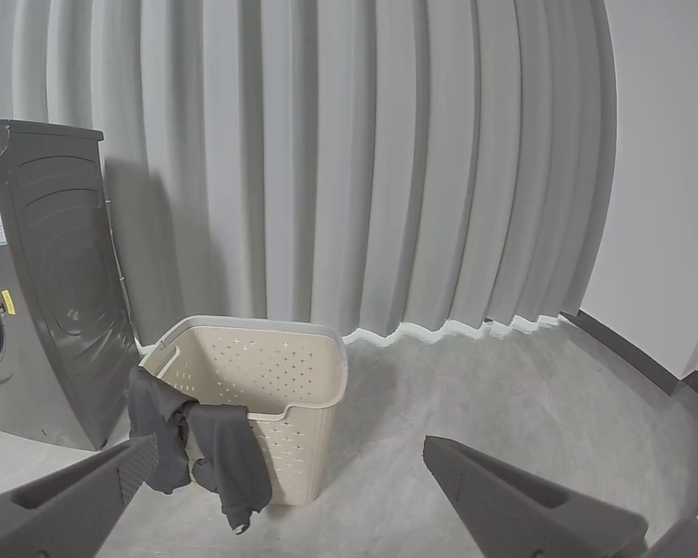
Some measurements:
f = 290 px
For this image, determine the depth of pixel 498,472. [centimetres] About 7.2 cm
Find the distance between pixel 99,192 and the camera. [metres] About 0.599 m
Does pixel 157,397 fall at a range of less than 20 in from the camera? Yes
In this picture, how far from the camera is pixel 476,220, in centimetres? About 119.5 cm
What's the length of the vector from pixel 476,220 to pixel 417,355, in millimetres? About 605 mm
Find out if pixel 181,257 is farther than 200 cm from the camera No
